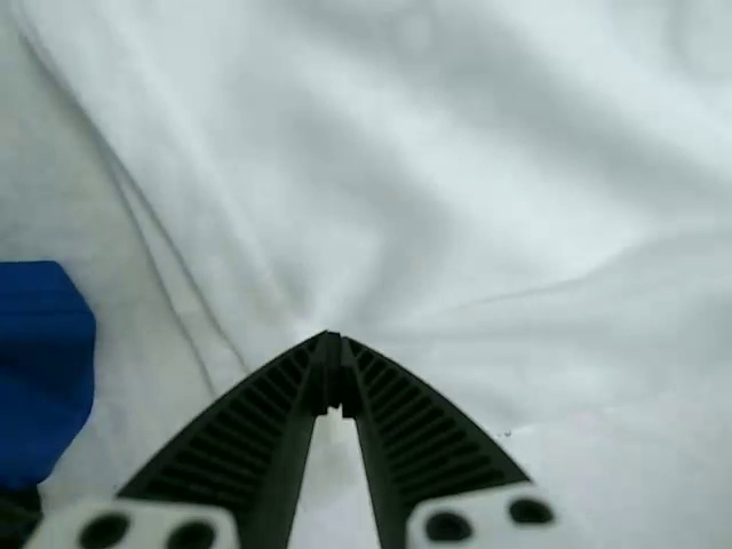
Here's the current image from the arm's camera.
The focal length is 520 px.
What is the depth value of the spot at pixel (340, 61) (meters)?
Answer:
0.123 meters.
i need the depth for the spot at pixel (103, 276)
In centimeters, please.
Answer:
14.1 centimeters.
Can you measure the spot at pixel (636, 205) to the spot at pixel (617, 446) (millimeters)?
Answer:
75 millimeters.
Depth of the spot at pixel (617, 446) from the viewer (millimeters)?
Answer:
159 millimeters.
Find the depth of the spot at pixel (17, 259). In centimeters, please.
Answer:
13.9 centimeters.
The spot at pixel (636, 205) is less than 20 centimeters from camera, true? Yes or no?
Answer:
Yes.
